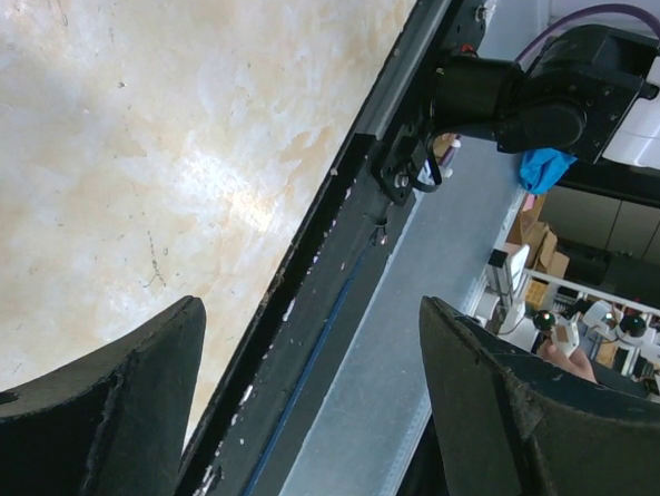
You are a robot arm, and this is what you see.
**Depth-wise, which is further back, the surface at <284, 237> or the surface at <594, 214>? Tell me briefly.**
The surface at <594, 214>, I'd say.

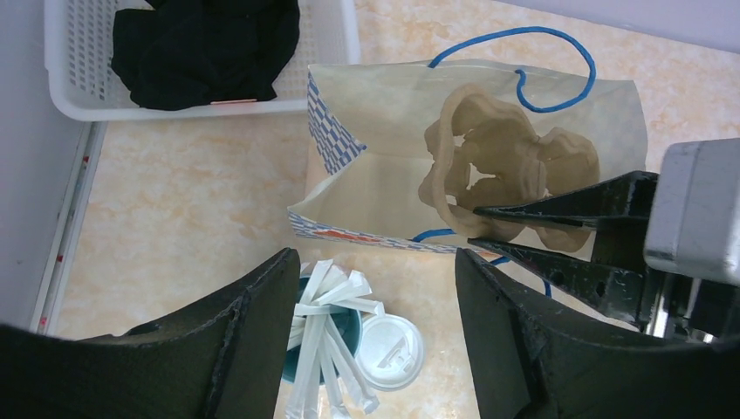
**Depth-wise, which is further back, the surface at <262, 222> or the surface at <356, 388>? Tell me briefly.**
The surface at <262, 222>, I'd say.

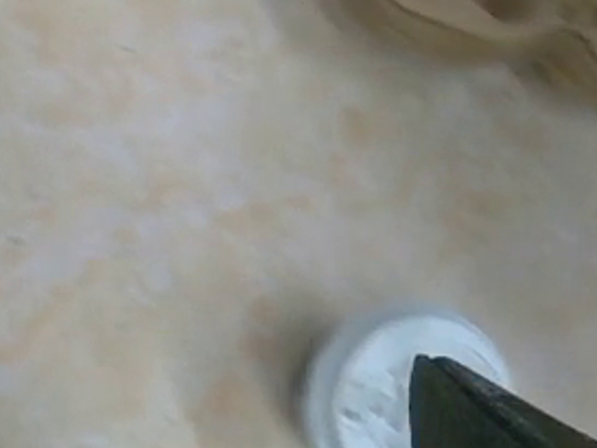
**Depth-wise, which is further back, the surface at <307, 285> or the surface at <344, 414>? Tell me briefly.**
The surface at <307, 285>, I'd say.

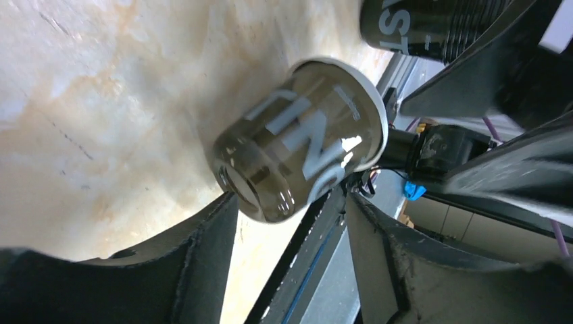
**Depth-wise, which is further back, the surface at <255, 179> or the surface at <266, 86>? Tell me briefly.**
The surface at <266, 86>, I'd say.

